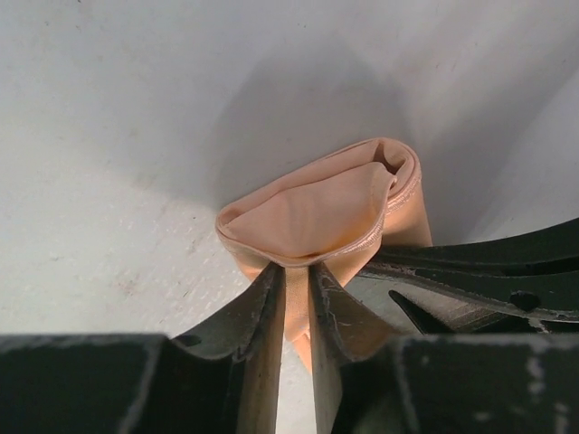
Prompt: please estimate depth for the spot at pixel (x=435, y=63)
Tell me briefly.
Response: Depth: 136 millimeters.

Prompt: Give the depth of the spot at pixel (x=302, y=68) relative to the camera. Tell me briefly.
Response: Roughly 122 millimeters.

Prompt: What distance is there between the spot at pixel (x=435, y=63) and the spot at pixel (x=63, y=55)? Answer in a sentence.
Response: I get 116 millimeters.

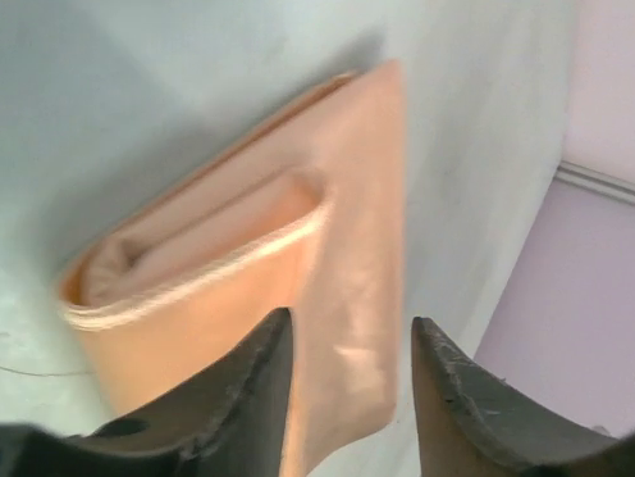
Prompt: please estimate depth for the spot at pixel (x=187, y=359)
Tell me briefly.
Response: Depth: 159 millimeters.

Prompt: Give the depth of the spot at pixel (x=233, y=125) relative to the camera. Tell me briefly.
Response: Roughly 173 millimeters.

Prompt: What distance is there between the spot at pixel (x=87, y=219) and the spot at pixel (x=551, y=57)? Answer in a sentence.
Response: I get 513 millimeters.

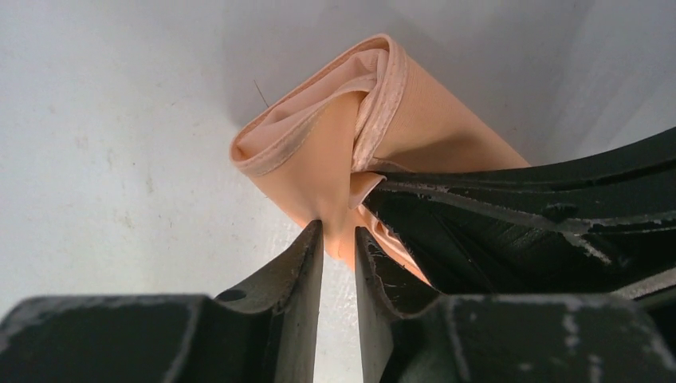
Prompt: please estimate depth for the spot at pixel (x=184, y=262)
Tell me briefly.
Response: Depth: 203 millimeters.

Prompt: Give the depth of the spot at pixel (x=13, y=147) relative to the camera. Tell me briefly.
Response: Roughly 159 millimeters.

Prompt: What distance is there between the spot at pixel (x=434, y=198) and the spot at pixel (x=53, y=76)? Answer in a sentence.
Response: I get 164 millimeters.

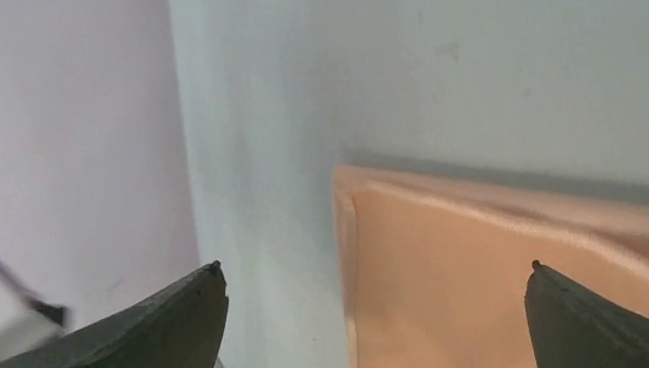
Prompt: please estimate depth for the spot at pixel (x=530, y=362)
Tell me briefly.
Response: Depth: 228 millimeters.

Prompt: Give the depth of the spot at pixel (x=227, y=91) relative to the camera. Tell me briefly.
Response: Roughly 553 millimeters.

Prompt: What distance is there between the spot at pixel (x=636, y=228) and the spot at pixel (x=227, y=91)? Answer in a sentence.
Response: I get 448 millimeters.

